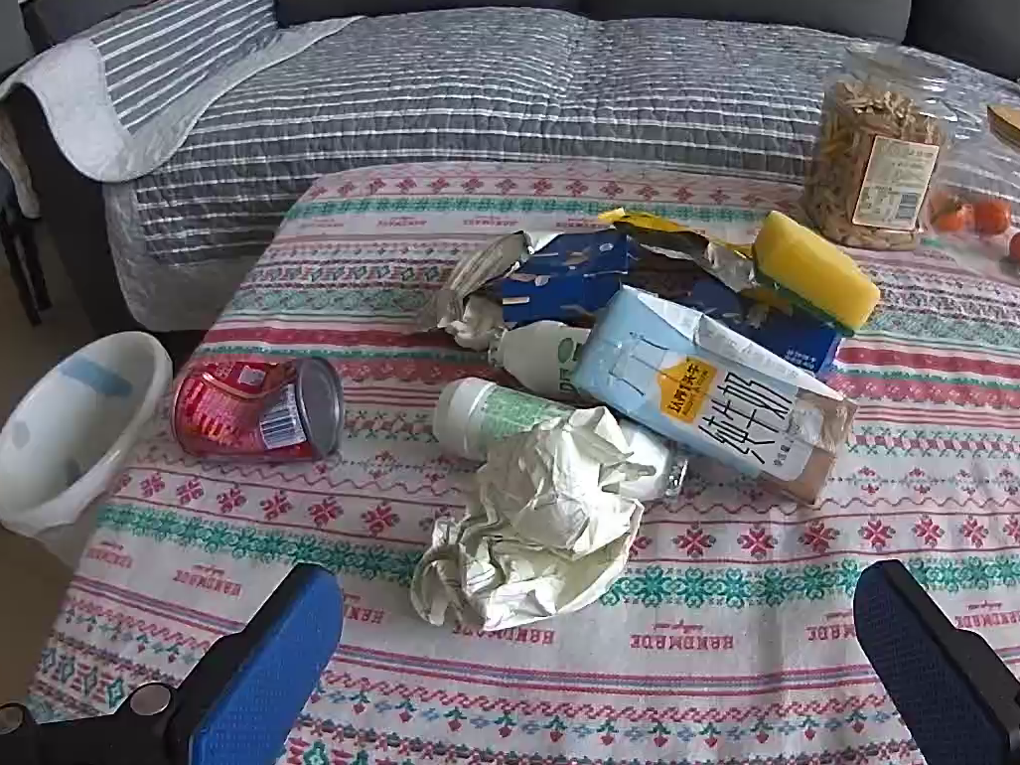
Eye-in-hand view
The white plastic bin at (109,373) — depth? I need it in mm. 389 mm
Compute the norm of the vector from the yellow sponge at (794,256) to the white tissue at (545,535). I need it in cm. 17.3 cm
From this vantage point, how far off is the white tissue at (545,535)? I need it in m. 0.214 m
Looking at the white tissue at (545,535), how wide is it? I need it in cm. 6.4 cm
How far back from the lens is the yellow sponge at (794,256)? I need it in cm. 27.9 cm
